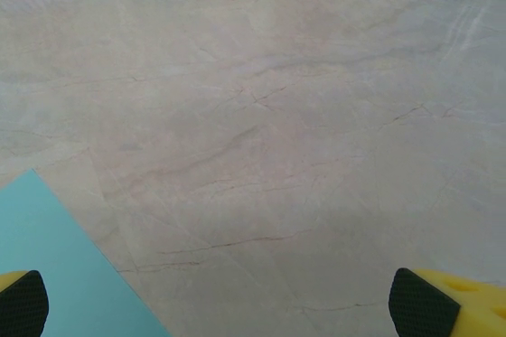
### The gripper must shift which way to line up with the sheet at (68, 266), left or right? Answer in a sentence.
To bring the tool in line with the sheet at (68, 266), nudge it left.

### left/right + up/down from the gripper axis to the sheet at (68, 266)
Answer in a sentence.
To center the sheet at (68, 266) on the tool axis, the gripper moves 71 mm left and 51 mm down.

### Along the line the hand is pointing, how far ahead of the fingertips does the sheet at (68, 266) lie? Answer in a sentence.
The gripper's remaining advance to be level with the sheet at (68, 266) is 61 mm.

